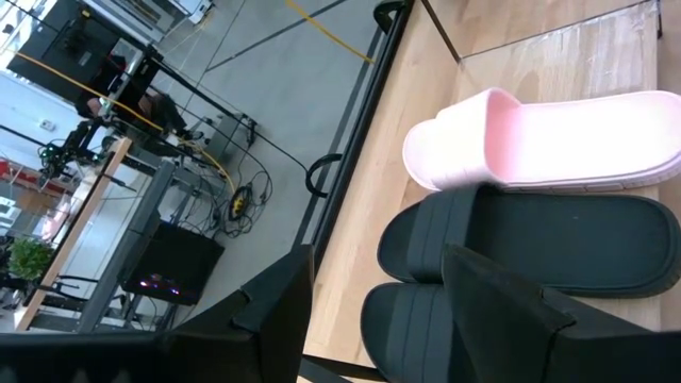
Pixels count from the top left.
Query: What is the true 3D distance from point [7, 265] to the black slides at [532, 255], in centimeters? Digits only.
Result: 273.2
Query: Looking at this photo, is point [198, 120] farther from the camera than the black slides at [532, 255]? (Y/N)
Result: Y
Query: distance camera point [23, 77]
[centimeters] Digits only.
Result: 205.2
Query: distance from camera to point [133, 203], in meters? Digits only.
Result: 2.601
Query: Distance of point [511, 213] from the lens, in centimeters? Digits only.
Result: 29.9
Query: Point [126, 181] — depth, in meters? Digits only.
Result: 2.561
